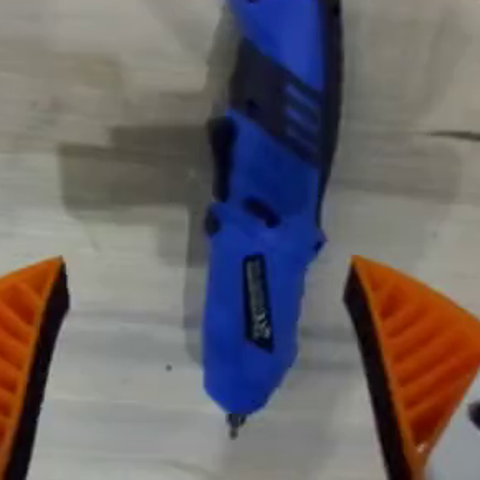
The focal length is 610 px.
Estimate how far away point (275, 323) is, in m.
0.285
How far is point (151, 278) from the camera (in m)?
0.318
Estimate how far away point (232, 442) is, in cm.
37.4
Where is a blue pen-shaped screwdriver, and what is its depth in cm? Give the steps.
Pixel: (267, 192)
Edge pixels: (211, 198), (322, 212)
Size in the image = √((322 - 211)² + (212 - 198)²) = 112 px
Physical size ≈ 4.9 cm
Depth = focal length · physical size / size in the image = 610 · 4.9 / 112 = 26.7 cm
